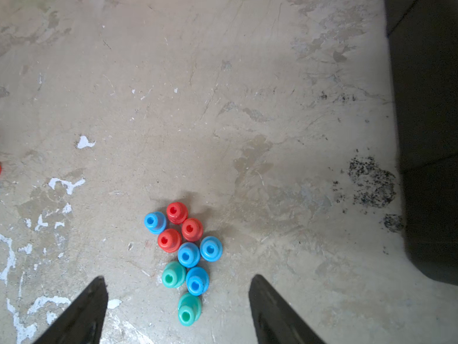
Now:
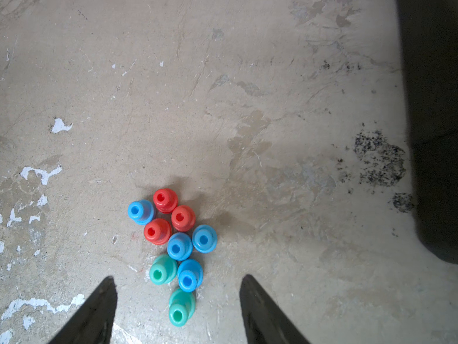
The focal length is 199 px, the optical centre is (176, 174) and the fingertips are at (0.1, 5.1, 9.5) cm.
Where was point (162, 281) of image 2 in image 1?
[173, 285]
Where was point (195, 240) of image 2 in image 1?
[203, 249]
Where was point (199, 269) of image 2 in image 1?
[205, 276]
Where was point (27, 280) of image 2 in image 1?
[51, 279]
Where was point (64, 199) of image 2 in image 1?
[86, 207]
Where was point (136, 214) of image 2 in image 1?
[151, 224]
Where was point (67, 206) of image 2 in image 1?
[89, 214]
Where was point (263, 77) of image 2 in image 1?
[266, 105]
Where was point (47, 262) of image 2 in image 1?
[69, 264]
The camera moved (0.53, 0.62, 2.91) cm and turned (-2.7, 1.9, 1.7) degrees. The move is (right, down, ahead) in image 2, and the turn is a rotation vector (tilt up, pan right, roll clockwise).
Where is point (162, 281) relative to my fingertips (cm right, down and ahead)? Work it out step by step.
In image 1: (173, 285)
Lens distortion: small
Corrected for the turn = (173, 285) rotated by (2.7, -1.9, -1.7) degrees = (170, 273)
Disparity in x = 170 - 162 = 8 px, too small to triangulate
Depth by eye: about 18.0 cm
Right of the camera: about -1.3 cm
Down from the camera: about 9.1 cm
Offset = (right, down, depth) - fingertips = (-1.3, 9.1, 18.0) - (0.1, 5.1, 9.5) = (-1.4, 4.0, 8.5) cm
If I closed now, would that point be between the fingertips? no
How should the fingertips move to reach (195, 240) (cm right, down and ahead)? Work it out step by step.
In image 1: (203, 249)
Lens distortion: small
Corrected for the turn = (203, 249) rotated by (2.7, -1.9, -1.7) degrees = (198, 237)
Disparity in x = 198 - 195 = 3 px, too small to triangulate
Depth by eye: about 18.2 cm
Right of the camera: about 1.8 cm
Down from the camera: about 5.7 cm
Offset = (right, down, depth) - fingertips = (1.8, 5.7, 18.2) - (0.1, 5.1, 9.5) = (1.7, 0.6, 8.7) cm
If I closed now, would that point be between the fingertips? no
